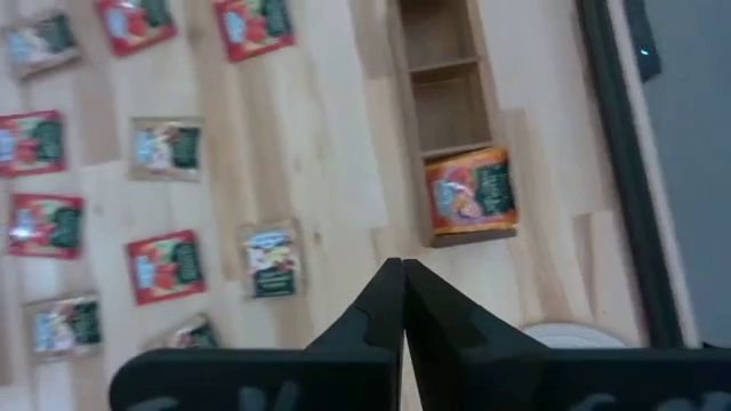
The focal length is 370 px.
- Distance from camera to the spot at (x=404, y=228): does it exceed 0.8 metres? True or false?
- false
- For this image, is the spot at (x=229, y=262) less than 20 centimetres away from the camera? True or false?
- false
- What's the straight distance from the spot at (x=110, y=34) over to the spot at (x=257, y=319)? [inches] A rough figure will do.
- roughly 13 inches
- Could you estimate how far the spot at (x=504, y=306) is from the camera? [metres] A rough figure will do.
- Depth: 0.36 metres.
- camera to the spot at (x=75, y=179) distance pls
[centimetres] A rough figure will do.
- Somewhere near 39 centimetres.
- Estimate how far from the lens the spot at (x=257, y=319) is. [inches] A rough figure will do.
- It's about 15 inches away.
